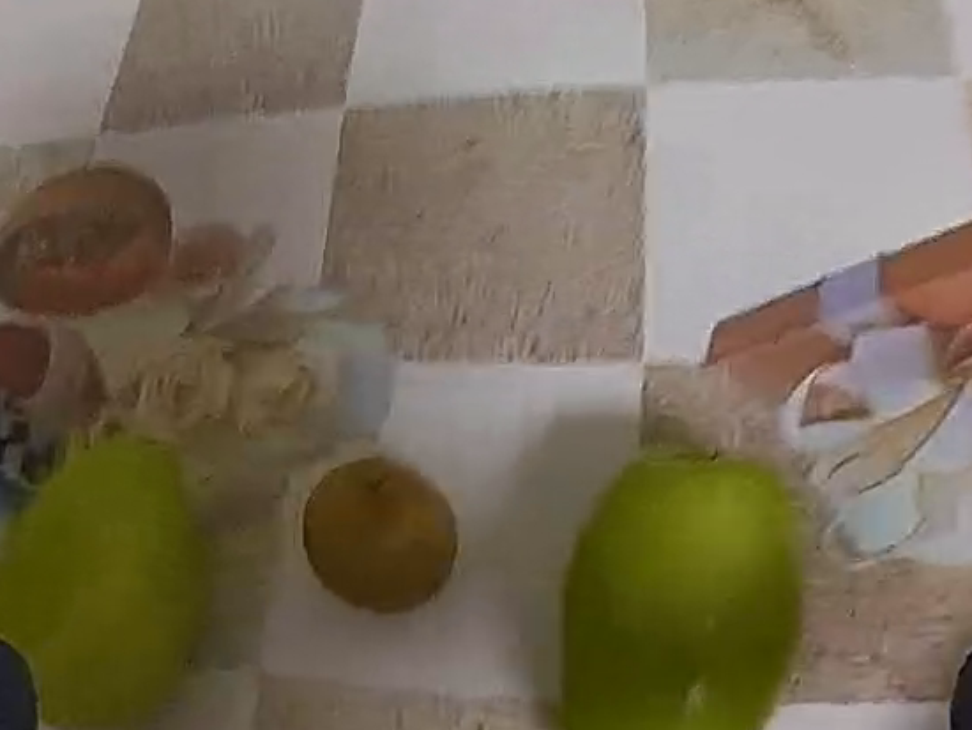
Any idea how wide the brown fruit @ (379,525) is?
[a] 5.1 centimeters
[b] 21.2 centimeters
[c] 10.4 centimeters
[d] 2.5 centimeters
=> [d] 2.5 centimeters
